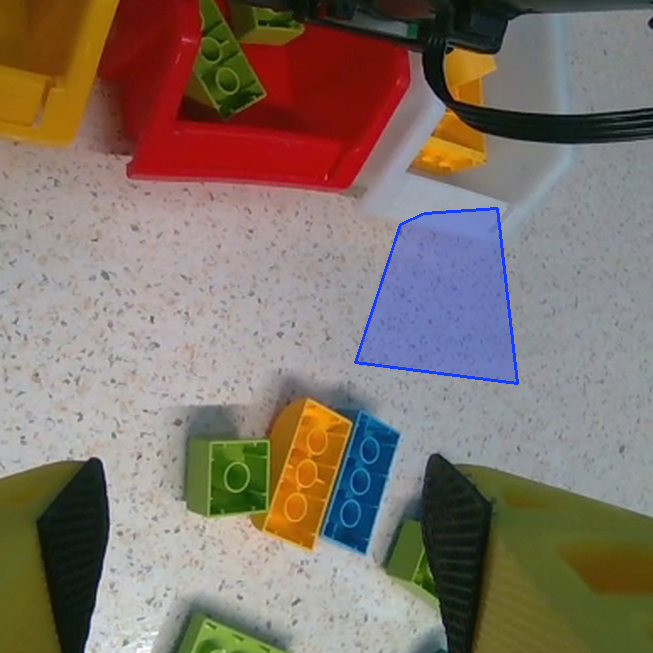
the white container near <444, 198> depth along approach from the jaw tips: 270 millimeters
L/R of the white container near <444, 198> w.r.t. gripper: Right
